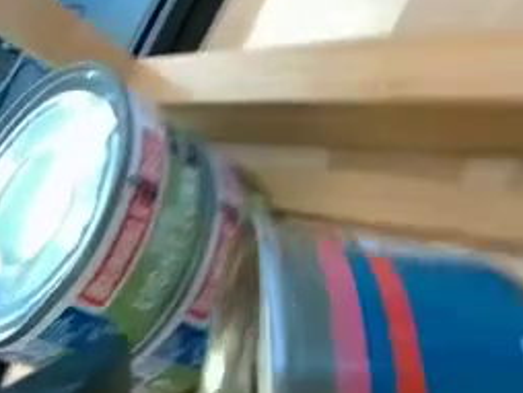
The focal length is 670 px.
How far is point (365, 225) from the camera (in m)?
0.186
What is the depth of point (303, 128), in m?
0.200
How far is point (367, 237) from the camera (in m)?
0.184
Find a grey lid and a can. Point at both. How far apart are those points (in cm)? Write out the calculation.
Grey lid: pixel (38, 188), depth ≈ 17.5 cm
Can: pixel (75, 221), depth ≈ 15.8 cm
Offset across the image ≈ 1.8 cm
Depth offset = 17.5 − 15.8 = 1.7 cm
Total distance = √(offset across the image² + depth offset²) = √(1.8² + 1.7²) = 2.5 cm
